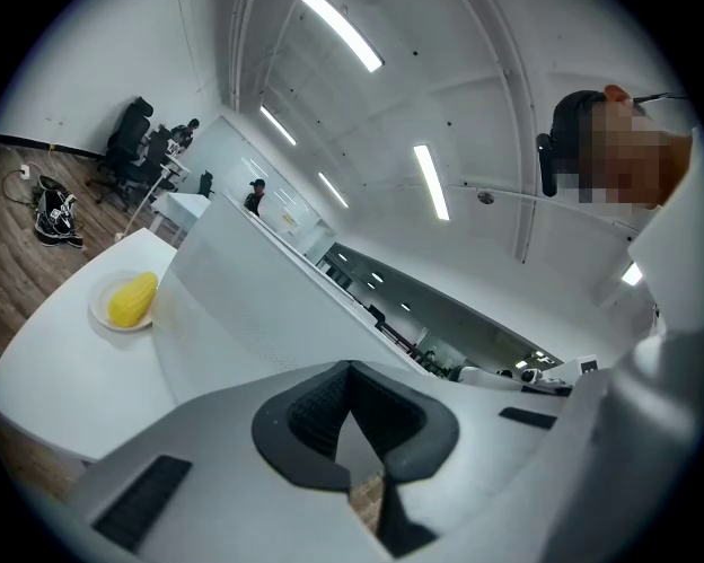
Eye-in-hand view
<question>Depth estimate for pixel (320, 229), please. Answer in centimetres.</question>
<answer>568.6 cm</answer>
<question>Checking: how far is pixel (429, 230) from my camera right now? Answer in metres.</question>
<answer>3.906 m</answer>
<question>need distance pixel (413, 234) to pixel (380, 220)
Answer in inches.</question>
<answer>52.7 in</answer>
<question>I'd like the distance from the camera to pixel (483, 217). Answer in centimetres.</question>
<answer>261.7 cm</answer>
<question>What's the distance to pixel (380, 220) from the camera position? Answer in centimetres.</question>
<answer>509.6 cm</answer>
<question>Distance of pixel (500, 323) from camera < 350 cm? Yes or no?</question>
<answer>yes</answer>
